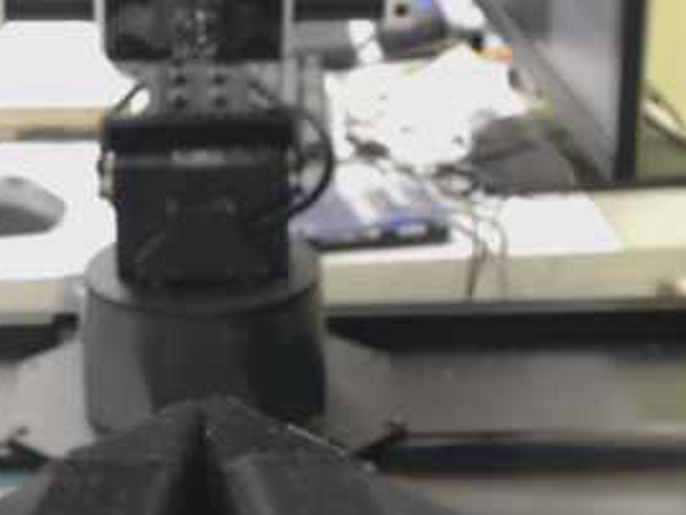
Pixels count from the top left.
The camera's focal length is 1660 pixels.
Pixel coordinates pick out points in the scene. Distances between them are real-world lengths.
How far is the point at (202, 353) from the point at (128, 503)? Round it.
59 centimeters
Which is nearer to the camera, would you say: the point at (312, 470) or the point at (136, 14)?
the point at (312, 470)
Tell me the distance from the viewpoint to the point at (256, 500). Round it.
12 centimeters
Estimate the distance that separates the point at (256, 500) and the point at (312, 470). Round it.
1 centimeter
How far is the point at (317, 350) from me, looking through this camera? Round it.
74 centimeters
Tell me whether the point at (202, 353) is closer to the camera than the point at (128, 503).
no
